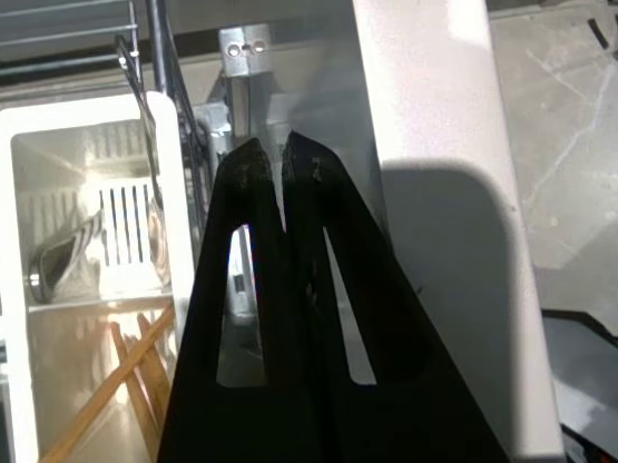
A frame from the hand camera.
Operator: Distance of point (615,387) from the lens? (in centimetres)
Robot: Depth: 64.0 centimetres.
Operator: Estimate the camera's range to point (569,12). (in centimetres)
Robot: About 91.5 centimetres from the camera.
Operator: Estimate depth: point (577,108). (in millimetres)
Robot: Roughly 910 millimetres.
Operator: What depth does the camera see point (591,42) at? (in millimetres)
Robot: It's about 915 millimetres away.
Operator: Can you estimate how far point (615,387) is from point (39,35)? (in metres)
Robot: Around 0.587 metres.
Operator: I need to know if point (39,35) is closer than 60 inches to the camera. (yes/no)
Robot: Yes
